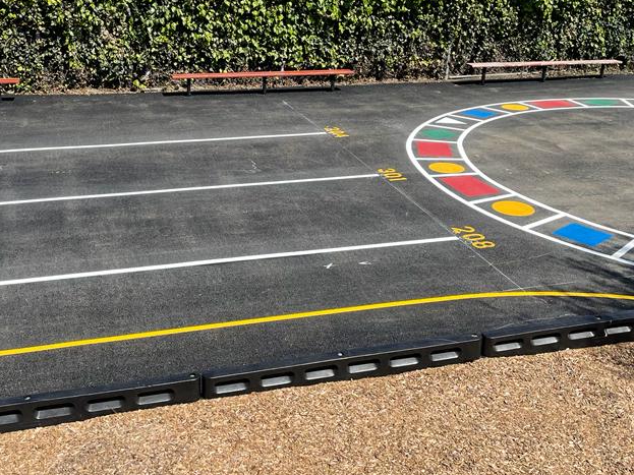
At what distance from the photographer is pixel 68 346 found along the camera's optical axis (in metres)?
7.42

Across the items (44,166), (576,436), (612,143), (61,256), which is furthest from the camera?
(612,143)

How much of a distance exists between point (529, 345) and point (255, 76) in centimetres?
1180

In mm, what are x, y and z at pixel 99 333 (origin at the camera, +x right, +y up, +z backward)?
(-2155, -944, -7689)

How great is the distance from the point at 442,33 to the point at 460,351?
564 inches

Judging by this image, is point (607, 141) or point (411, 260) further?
point (607, 141)

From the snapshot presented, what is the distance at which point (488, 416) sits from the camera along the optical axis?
21.4 ft

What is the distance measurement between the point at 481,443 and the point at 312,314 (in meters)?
2.55

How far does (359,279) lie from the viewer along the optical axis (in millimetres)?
9068

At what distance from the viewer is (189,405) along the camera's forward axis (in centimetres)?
651

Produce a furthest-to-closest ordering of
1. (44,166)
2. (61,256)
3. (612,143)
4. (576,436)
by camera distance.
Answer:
(612,143), (44,166), (61,256), (576,436)

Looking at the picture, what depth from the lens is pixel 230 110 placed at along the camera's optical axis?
653 inches

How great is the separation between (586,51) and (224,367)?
17818 mm

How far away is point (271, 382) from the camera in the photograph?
22.2 feet

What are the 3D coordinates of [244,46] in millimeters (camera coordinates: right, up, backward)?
(-1731, 4585, -18386)

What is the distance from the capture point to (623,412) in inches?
263

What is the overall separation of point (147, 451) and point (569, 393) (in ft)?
11.8

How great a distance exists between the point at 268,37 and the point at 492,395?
13432 millimetres

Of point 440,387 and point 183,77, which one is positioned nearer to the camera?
point 440,387

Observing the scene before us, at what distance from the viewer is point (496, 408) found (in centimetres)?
665

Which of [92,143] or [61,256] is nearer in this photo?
[61,256]

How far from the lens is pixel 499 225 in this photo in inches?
424

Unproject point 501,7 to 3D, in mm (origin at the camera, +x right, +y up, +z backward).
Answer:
(4777, 5974, -20175)
